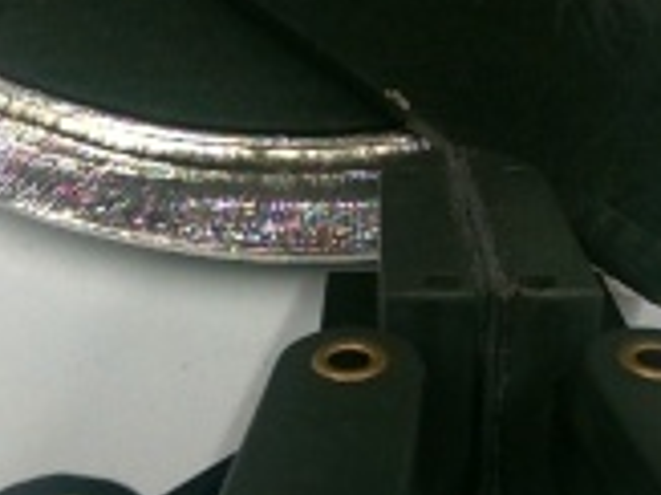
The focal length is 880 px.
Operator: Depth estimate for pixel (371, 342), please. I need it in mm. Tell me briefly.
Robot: 73 mm or so.
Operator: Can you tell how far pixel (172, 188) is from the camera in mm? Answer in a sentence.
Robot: I'd say 104 mm.
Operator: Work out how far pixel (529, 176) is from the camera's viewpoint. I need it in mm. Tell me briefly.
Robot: 95 mm or so.
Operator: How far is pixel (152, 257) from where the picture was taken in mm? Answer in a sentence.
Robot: The camera is 113 mm from pixel (152, 257).
